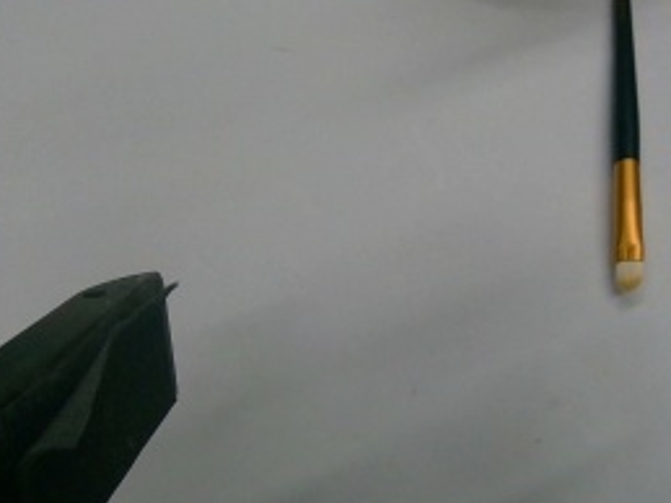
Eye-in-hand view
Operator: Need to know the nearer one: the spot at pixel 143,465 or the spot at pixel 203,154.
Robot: The spot at pixel 143,465
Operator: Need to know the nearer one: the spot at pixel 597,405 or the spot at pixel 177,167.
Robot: The spot at pixel 597,405
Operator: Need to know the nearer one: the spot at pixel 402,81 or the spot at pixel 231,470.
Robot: The spot at pixel 231,470
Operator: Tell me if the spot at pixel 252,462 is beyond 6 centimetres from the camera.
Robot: Yes
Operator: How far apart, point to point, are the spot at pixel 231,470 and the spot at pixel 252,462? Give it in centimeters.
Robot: 0.5 centimetres
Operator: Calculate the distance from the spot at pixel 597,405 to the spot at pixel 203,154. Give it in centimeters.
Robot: 13.1 centimetres
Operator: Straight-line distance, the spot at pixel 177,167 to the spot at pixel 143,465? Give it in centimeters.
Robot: 8.7 centimetres
